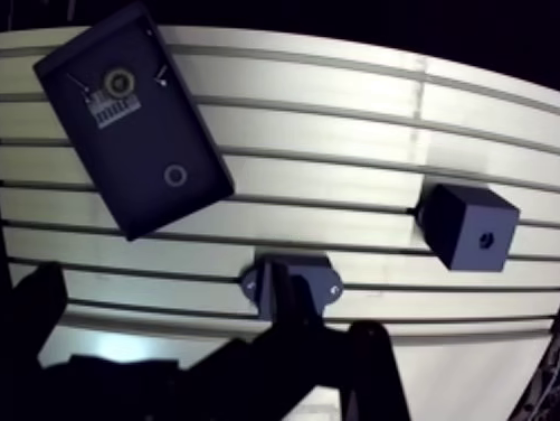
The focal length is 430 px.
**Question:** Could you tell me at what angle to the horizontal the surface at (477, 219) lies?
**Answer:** 1°

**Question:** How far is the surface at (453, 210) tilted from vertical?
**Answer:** 5°

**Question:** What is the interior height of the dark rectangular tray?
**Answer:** 0.9 inches

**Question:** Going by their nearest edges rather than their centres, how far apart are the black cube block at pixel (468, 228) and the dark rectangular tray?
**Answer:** 8.2 inches

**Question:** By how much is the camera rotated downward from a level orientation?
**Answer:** 68°

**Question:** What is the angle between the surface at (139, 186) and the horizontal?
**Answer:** 2°

